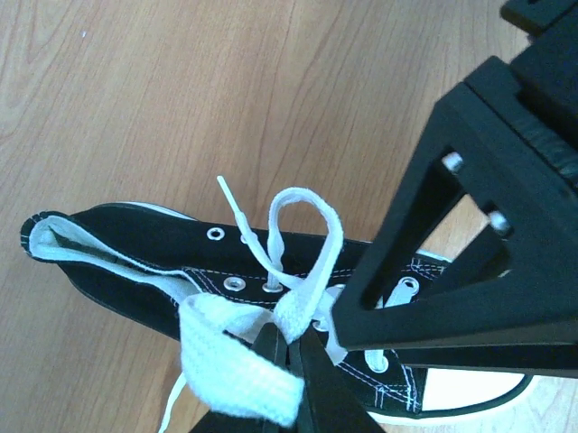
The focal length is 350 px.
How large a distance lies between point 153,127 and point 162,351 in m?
0.144

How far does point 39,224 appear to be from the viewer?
0.155m

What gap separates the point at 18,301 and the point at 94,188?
85mm

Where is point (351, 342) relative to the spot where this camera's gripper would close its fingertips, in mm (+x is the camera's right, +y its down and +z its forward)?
(20, 4, 13)

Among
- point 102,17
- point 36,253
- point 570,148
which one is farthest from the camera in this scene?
point 102,17

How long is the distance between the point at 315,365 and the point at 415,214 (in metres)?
0.055

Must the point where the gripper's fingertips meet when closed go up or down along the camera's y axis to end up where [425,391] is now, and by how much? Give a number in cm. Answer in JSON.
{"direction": "down", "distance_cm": 4.7}

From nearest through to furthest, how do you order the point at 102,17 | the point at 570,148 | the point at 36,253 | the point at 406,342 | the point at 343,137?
the point at 570,148 → the point at 406,342 → the point at 36,253 → the point at 343,137 → the point at 102,17

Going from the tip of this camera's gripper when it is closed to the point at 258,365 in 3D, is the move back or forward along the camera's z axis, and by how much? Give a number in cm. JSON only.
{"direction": "back", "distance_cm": 2.7}

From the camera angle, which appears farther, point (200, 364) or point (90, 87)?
point (90, 87)

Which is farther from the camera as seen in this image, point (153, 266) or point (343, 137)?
point (343, 137)

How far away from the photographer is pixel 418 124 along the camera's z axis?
0.226 metres

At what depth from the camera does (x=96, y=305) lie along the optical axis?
0.710 feet

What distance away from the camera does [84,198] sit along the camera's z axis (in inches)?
9.06

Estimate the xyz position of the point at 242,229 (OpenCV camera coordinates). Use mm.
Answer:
(-22, 6, 182)

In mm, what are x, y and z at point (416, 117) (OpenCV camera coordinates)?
(85, -65, 227)

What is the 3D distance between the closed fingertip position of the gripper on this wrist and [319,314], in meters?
0.064

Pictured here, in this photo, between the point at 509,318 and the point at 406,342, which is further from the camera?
the point at 406,342

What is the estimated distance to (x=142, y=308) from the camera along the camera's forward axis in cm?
18.1

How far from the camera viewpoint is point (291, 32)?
0.800 ft

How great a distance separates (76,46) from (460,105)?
0.892ft

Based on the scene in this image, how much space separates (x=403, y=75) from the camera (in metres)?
0.233

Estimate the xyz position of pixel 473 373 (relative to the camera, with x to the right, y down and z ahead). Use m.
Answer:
(0.087, 0.072, 0.162)

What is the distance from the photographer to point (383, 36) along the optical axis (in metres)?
0.239

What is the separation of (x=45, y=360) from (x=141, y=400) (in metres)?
0.065

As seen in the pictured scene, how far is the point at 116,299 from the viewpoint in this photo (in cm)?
18.4

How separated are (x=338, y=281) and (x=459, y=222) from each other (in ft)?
0.309
